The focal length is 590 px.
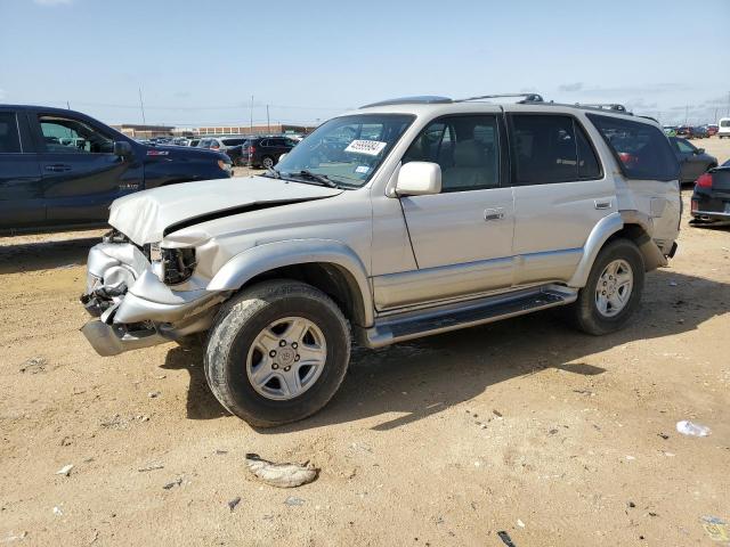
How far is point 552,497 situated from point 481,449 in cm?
51

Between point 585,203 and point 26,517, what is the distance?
4.23m

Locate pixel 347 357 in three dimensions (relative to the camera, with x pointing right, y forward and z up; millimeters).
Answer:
(-108, 3631, -514)

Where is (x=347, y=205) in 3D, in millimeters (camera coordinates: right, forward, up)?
(-108, 3631, 416)

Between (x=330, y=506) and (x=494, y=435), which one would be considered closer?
(x=330, y=506)

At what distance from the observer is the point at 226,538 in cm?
260

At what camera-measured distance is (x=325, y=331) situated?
3.54 metres

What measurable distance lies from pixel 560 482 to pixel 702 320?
3.52m

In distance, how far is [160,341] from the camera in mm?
3357

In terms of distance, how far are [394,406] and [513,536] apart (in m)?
1.31

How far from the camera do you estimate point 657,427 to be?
3641mm

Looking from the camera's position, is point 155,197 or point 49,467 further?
point 155,197

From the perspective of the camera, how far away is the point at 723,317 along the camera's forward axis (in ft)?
19.0

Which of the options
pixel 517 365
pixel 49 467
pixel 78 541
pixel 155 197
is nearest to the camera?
pixel 78 541

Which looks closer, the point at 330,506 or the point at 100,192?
the point at 330,506

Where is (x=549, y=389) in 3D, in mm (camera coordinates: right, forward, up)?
(1288, 4141, -809)

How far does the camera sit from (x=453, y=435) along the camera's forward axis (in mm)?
3488

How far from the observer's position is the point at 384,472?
311 cm

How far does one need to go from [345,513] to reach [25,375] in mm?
2735

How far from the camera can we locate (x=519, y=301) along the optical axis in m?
4.57

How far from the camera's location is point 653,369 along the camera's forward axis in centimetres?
452

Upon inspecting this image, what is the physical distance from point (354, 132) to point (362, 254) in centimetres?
115

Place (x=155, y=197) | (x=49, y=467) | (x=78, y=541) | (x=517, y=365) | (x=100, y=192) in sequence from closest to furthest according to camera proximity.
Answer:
(x=78, y=541)
(x=49, y=467)
(x=155, y=197)
(x=517, y=365)
(x=100, y=192)
